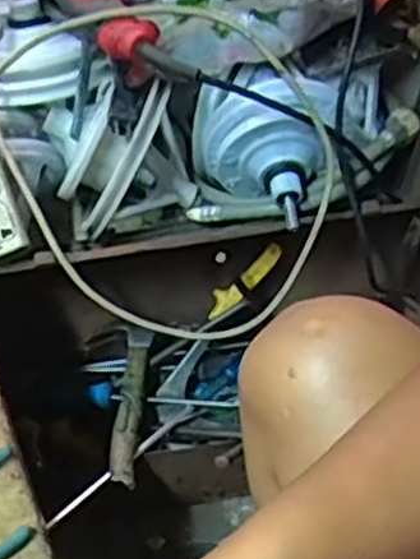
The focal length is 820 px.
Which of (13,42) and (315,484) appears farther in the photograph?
(13,42)

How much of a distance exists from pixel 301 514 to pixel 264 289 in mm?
592

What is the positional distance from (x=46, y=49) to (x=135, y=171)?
13.8 centimetres

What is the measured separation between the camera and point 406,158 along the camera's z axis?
0.867 metres

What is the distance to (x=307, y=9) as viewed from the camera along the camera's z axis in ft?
2.514

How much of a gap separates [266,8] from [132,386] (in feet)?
1.207

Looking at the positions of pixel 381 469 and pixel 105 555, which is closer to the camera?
pixel 381 469

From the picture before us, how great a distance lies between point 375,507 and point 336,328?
0.450 feet

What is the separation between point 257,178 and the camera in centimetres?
83.5

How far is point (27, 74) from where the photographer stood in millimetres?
826

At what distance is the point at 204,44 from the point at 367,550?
60.4 centimetres

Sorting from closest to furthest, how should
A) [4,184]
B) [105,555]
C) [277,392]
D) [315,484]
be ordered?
1. [315,484]
2. [277,392]
3. [4,184]
4. [105,555]

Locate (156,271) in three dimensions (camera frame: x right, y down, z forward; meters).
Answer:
(-0.055, -0.006, 0.864)

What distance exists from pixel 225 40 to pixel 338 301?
0.432 meters

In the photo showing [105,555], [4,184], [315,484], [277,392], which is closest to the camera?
[315,484]

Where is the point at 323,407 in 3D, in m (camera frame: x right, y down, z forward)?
(0.061, 0.069, 0.430)

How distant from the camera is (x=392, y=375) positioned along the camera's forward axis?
419 mm

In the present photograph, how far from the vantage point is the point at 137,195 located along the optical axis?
2.973ft

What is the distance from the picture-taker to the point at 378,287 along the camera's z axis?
887 mm

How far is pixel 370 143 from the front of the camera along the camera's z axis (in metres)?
0.865

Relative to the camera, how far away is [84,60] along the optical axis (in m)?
0.814

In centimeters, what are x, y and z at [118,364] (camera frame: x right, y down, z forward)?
(-9.8, 9.2, 87.4)
